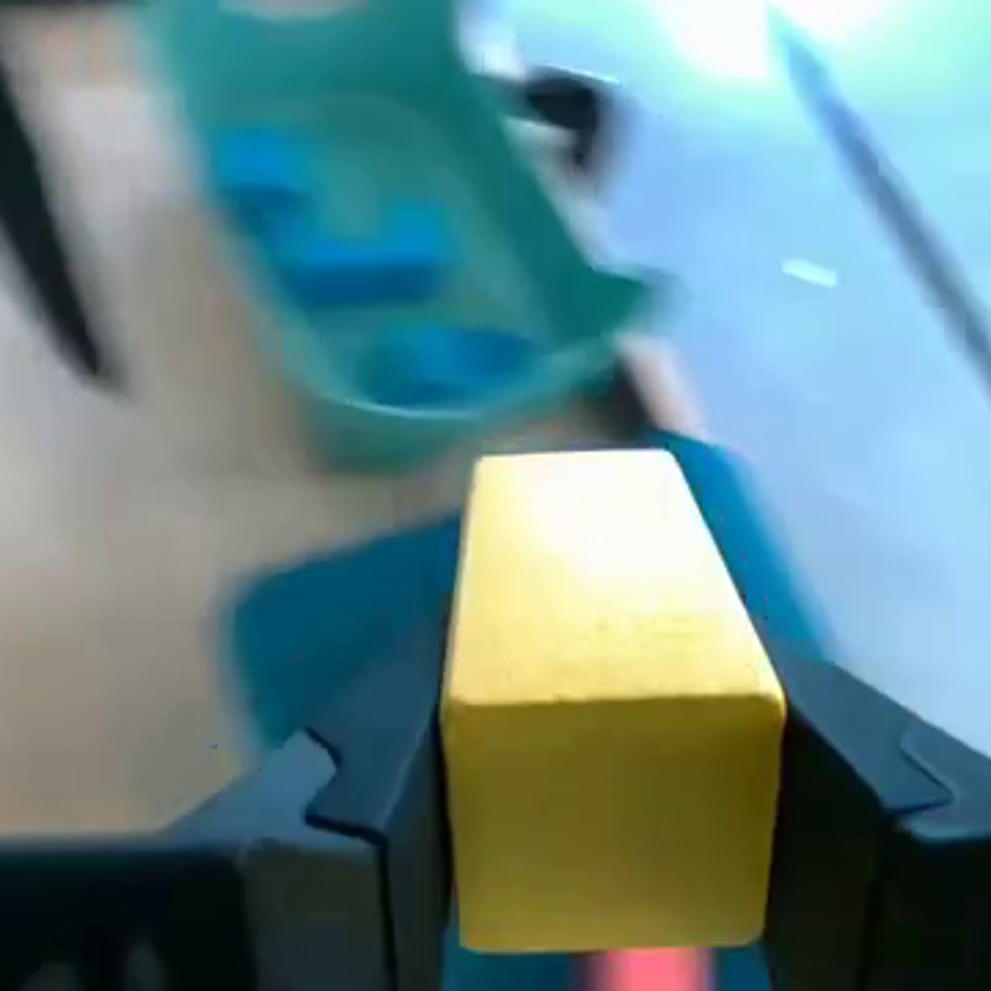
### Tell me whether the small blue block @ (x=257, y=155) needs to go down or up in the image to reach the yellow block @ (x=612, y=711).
down

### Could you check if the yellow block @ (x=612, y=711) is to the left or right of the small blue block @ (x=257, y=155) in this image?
right

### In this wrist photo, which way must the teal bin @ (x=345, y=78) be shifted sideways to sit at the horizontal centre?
right

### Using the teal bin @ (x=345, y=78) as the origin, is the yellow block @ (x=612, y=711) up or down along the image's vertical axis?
down

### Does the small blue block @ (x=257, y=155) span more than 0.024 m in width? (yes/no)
yes

